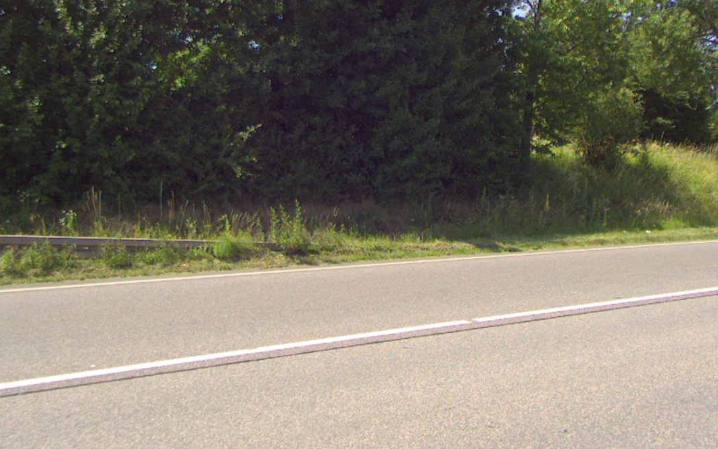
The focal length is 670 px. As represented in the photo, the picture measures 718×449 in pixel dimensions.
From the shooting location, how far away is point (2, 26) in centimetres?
1131

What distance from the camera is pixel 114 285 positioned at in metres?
8.15

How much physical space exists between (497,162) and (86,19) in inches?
471

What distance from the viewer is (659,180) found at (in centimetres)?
2429

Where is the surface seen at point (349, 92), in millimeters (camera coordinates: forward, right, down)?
(15821, -245, -3028)

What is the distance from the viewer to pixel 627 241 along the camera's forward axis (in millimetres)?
14688

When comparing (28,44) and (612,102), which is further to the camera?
(612,102)

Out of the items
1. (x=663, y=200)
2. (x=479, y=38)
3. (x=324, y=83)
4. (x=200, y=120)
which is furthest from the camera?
(x=663, y=200)

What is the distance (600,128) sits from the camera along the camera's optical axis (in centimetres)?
2416

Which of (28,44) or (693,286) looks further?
(28,44)

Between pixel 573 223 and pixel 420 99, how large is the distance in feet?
17.1

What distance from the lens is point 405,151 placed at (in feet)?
54.0

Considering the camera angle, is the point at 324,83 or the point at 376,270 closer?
the point at 376,270

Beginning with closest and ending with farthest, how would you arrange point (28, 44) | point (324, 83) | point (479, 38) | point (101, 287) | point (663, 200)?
point (101, 287), point (28, 44), point (324, 83), point (479, 38), point (663, 200)

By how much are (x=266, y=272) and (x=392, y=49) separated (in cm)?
888

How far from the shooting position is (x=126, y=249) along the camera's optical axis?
31.6ft

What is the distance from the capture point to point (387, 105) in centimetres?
1584

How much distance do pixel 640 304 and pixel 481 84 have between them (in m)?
12.1

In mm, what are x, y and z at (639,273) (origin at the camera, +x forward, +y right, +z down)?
(10127, 4088, 667)

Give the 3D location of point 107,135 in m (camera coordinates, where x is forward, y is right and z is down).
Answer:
(12.93, -5.05, -1.71)

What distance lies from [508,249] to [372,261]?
3.20 metres

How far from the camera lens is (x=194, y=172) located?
46.1ft

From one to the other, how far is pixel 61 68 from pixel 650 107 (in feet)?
122
